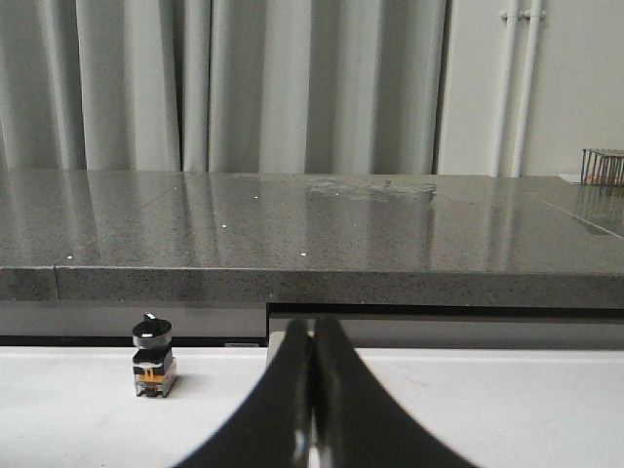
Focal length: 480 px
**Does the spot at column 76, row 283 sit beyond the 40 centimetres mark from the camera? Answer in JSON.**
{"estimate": true}

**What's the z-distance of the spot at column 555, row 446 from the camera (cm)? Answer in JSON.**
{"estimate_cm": 40.4}

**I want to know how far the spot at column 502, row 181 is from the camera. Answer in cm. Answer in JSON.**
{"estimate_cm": 106.8}

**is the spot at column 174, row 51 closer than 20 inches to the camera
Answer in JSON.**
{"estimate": false}

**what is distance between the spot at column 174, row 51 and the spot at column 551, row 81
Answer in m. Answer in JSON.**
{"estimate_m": 0.836}

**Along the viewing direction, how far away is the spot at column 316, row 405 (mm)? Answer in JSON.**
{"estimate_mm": 90}

